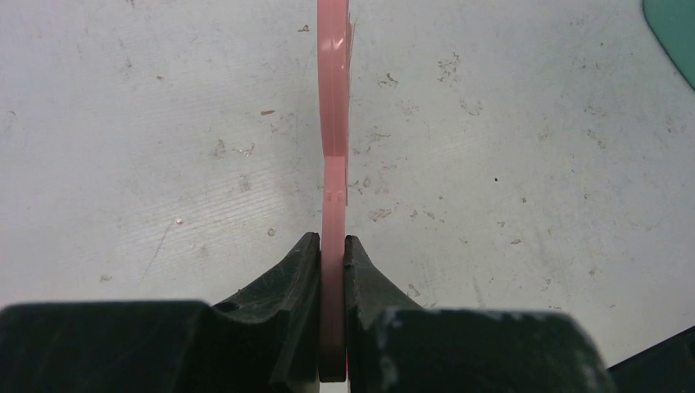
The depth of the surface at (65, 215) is 0.285 meters.
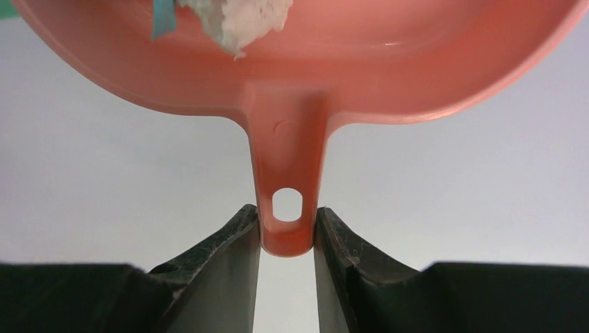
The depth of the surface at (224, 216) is 0.271 meters.
